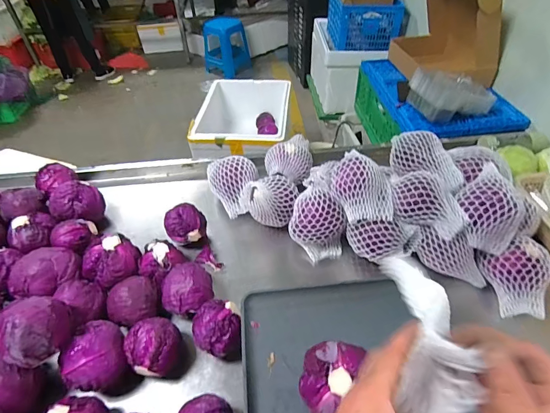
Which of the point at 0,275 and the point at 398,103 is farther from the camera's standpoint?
the point at 398,103

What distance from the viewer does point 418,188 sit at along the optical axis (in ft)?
2.413

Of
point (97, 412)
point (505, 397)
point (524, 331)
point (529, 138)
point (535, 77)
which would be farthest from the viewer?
point (535, 77)

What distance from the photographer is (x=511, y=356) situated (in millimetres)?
244

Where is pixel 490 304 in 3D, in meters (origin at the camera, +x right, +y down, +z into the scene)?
(0.453, 0.206, 0.737)

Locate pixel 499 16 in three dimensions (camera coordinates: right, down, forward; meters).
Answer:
(0.708, -0.598, 1.105)

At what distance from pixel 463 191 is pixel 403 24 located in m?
1.547

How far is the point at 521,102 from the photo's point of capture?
1.254 m

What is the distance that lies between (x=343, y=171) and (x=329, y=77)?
1.323 meters

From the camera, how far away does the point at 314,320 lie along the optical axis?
22.94 inches

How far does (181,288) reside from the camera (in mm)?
684

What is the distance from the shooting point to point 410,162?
0.816 meters

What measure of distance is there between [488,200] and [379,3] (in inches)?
62.23

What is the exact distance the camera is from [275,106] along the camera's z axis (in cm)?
195.8

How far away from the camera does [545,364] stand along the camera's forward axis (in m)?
0.247

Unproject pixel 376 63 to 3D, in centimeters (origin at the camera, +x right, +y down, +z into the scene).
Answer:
(42.9, -60.7, 148.5)

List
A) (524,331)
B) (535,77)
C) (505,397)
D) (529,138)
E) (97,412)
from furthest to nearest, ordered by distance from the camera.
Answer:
(535,77) → (529,138) → (524,331) → (97,412) → (505,397)

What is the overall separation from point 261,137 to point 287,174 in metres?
0.679

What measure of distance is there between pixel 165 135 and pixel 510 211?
2.214 metres

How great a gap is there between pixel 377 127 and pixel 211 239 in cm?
89.4

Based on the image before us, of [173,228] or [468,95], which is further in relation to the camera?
[468,95]

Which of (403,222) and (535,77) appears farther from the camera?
(535,77)

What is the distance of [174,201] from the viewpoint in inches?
39.06
